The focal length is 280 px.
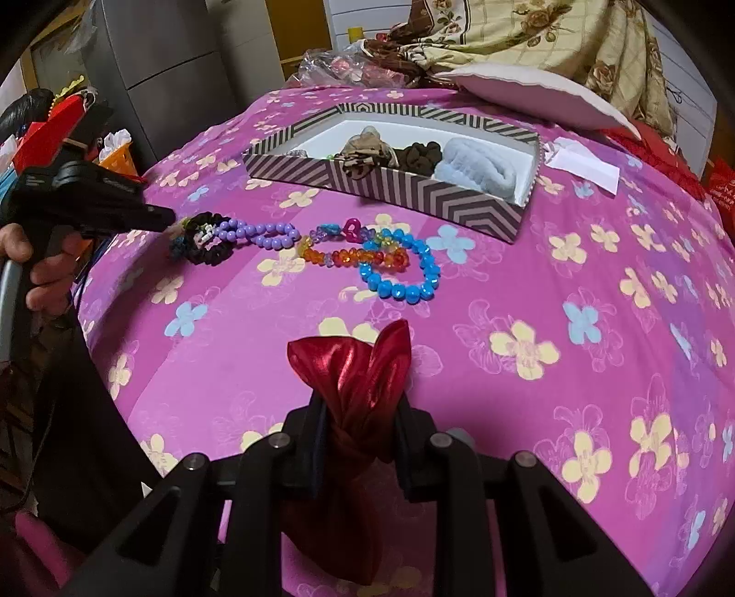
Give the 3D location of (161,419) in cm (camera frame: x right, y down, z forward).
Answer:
(-13.2, 7.2, 14.9)

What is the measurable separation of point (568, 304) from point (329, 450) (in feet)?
0.590

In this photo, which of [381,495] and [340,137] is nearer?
[381,495]

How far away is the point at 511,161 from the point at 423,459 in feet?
1.168

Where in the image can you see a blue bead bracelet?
(404, 271)

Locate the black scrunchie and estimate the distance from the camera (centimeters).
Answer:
[196,252], 22.8 centimeters

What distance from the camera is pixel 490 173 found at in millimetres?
187

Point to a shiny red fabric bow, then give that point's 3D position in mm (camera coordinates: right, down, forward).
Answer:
[354,363], at (0, 19, 104)

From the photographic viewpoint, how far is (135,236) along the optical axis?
12.17 inches

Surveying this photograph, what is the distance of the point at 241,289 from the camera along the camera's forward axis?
0.206 metres

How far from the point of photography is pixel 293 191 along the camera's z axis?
282 mm

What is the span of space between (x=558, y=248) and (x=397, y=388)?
195 mm

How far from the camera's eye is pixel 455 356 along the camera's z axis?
0.151m

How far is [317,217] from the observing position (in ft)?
0.804

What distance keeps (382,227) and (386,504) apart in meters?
0.197

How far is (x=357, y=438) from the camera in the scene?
9.4 centimetres

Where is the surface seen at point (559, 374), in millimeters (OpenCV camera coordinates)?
(122, 36, 132)

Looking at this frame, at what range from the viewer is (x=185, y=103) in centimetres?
86.3

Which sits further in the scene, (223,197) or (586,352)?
(223,197)

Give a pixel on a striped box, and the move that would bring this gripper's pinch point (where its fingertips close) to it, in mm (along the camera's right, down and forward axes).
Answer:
(386,184), offset (26, -147, 92)

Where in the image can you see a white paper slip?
(584,166)

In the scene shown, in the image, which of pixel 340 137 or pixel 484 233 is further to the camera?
pixel 340 137
